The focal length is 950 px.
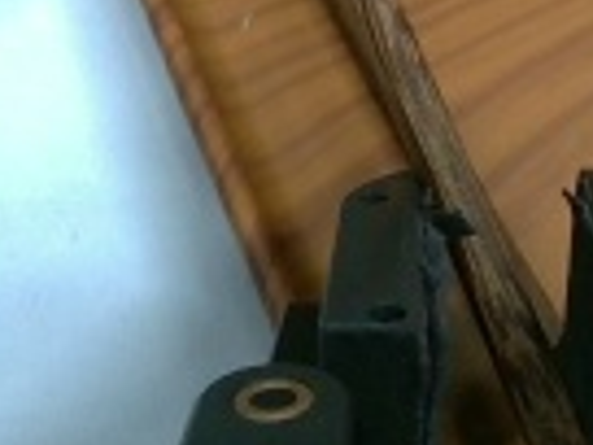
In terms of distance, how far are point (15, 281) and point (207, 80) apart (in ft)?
0.11

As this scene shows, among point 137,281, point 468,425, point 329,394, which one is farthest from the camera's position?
point 137,281

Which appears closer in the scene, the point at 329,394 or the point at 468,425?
the point at 329,394

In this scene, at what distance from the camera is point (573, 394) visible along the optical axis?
0.286ft

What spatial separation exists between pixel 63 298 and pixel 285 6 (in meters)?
0.05

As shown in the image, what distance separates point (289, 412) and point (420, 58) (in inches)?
2.68

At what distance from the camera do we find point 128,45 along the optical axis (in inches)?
5.41

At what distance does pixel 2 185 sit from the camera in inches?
4.94

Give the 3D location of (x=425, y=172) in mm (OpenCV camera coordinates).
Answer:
(16, -6, 114)

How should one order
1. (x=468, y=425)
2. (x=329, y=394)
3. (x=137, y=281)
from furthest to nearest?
(x=137, y=281)
(x=468, y=425)
(x=329, y=394)

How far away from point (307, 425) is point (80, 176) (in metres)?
0.07

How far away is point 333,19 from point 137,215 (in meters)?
0.04

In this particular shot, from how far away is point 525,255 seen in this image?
0.349 ft

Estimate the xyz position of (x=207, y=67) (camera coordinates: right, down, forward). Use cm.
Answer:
(-1.1, -2.1, 12.8)

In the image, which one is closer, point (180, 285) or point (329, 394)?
point (329, 394)

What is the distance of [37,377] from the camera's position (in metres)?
0.11

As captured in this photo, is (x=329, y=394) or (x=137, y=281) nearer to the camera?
(x=329, y=394)

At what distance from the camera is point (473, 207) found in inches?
4.01

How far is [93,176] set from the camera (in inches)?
5.01

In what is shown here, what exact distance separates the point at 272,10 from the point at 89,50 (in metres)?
0.03

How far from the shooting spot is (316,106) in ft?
0.42

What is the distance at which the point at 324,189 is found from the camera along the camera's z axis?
122 mm

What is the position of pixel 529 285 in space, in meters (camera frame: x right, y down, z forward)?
(0.025, 0.007, 0.097)
